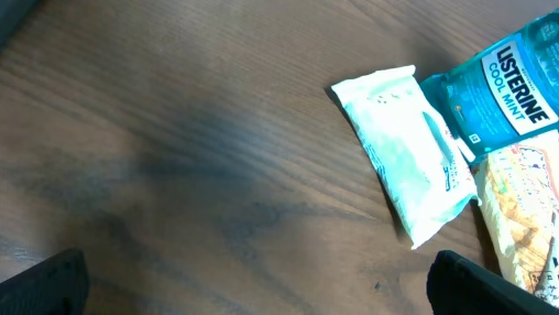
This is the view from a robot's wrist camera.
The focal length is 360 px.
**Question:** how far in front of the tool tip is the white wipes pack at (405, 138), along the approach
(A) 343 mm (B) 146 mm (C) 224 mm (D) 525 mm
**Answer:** (B) 146 mm

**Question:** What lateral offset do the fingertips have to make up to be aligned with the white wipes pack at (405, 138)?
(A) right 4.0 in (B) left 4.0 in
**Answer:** (A) right 4.0 in

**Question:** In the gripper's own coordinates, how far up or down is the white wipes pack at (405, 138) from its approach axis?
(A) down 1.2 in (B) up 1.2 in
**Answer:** (A) down 1.2 in

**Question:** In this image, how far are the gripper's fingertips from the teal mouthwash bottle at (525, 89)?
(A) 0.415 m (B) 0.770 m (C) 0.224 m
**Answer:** (C) 0.224 m

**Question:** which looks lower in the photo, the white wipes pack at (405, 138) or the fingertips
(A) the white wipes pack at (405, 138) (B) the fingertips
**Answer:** (B) the fingertips

